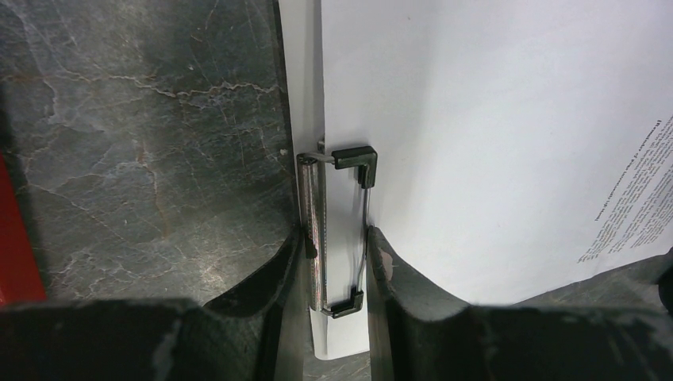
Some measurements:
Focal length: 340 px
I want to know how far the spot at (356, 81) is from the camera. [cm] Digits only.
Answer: 11.7
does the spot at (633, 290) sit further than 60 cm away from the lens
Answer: No
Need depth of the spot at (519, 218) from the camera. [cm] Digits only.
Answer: 19.9
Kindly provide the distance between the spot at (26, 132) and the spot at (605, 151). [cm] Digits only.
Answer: 25.3
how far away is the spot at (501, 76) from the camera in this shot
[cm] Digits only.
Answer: 13.6
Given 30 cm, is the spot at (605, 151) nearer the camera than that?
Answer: Yes
